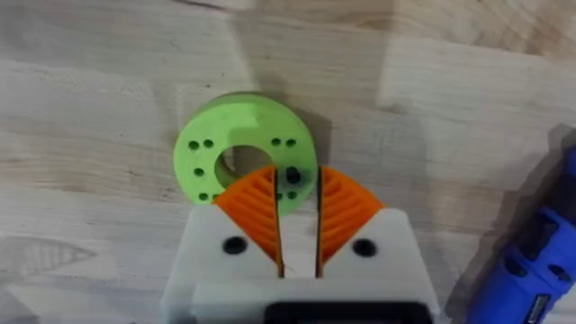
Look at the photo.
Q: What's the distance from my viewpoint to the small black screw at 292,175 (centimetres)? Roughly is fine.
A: Approximately 21 centimetres.
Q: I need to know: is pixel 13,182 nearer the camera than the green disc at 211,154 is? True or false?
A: False.
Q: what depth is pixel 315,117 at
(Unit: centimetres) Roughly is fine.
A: Its depth is about 21 centimetres.
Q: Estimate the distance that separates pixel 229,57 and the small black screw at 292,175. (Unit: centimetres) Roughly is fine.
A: I get 8 centimetres.
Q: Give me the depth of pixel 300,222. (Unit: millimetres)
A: 251 millimetres.
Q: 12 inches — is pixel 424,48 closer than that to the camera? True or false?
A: True.
